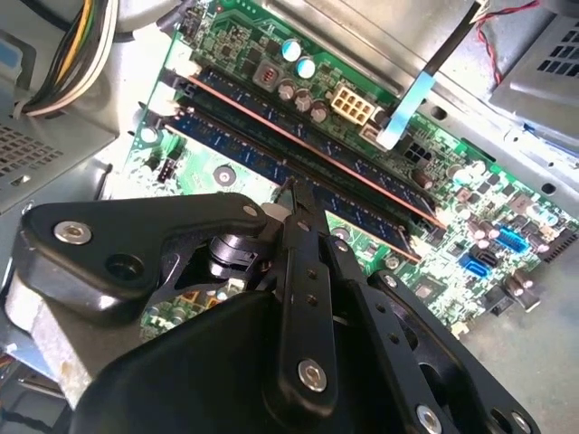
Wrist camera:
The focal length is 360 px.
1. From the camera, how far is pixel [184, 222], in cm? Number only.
8.9
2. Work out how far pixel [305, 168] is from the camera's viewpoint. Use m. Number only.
0.188
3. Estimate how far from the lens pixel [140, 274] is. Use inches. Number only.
2.7
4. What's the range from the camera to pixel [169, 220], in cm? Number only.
8.7
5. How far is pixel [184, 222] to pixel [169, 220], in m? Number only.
0.004
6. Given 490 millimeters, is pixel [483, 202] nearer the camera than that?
yes
